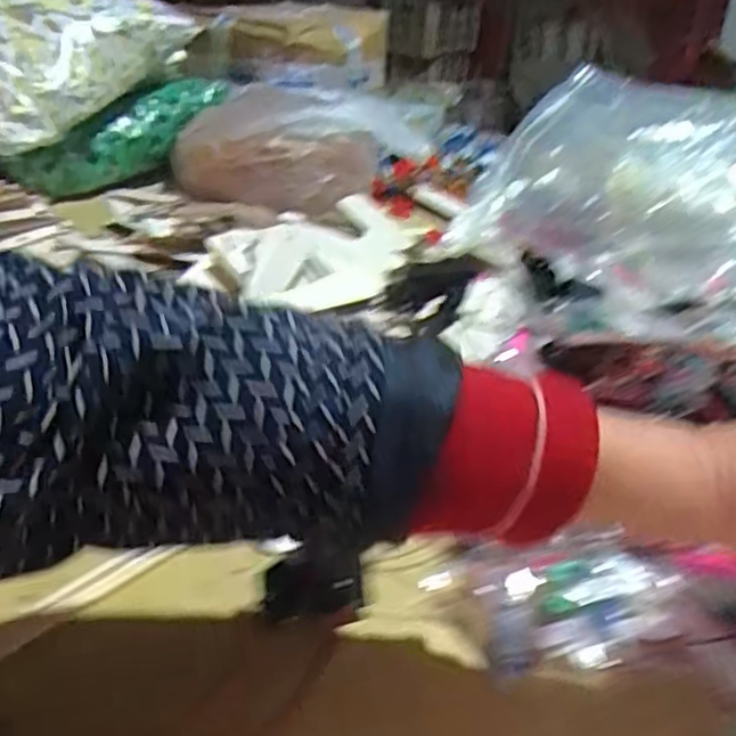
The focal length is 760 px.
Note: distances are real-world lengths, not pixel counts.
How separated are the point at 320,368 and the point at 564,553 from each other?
185 millimetres

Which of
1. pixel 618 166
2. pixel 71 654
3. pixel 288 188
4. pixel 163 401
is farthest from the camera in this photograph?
pixel 288 188

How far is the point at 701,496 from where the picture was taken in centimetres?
29.1

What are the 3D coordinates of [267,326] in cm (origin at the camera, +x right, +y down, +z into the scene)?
(-3.8, -1.5, 28.2)

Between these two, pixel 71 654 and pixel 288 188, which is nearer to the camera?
pixel 71 654

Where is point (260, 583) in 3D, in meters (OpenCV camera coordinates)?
(-0.055, 0.111, 0.387)

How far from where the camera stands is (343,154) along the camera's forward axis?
34.74 inches

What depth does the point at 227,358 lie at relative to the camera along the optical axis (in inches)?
10.81

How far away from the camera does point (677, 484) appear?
0.959 feet

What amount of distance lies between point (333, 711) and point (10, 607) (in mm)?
177

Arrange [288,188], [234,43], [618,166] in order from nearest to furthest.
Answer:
[618,166]
[288,188]
[234,43]

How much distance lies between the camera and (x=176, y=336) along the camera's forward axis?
26.0 centimetres

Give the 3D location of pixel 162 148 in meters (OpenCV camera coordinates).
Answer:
(-0.253, -0.269, 0.930)

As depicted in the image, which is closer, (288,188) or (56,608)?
(56,608)

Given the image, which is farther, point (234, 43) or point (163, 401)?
point (234, 43)

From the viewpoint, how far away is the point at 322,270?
596mm

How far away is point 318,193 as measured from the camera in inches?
33.83

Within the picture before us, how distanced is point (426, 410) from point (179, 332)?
0.306 feet

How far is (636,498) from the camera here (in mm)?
294

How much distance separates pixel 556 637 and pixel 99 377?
0.256 metres

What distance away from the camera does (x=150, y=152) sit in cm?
93.2

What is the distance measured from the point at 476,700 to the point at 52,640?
0.208 m

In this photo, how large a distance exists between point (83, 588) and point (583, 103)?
0.698 meters
